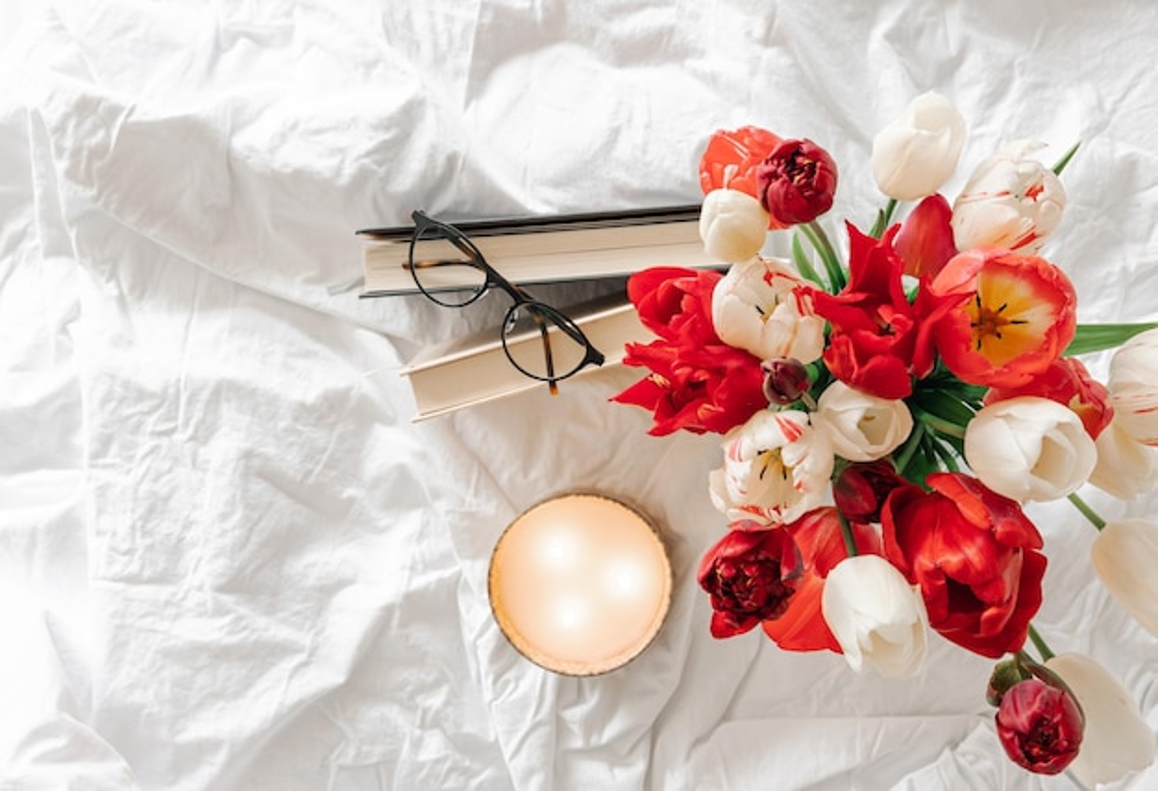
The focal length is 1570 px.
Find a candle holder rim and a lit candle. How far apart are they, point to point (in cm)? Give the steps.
Candle holder rim: pixel (665, 594), depth: about 93.0 cm
Lit candle: pixel (579, 584), depth: about 92.8 cm
Difference in the image plane: about 5.1 cm
Depth difference = 93.0 - 92.8 = 0.2 cm
Total distance = sqrt(difference in the image plane^2 + depth difference^2) = sqrt(5.1^2 + 0.2^2) = 5.1 cm
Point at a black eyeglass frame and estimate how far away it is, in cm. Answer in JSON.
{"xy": [511, 291], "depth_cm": 90.8}
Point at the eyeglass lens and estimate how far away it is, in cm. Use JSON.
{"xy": [550, 346], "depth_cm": 91.7}
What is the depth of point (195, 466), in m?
0.979
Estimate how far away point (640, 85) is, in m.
0.951
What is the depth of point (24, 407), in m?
0.999
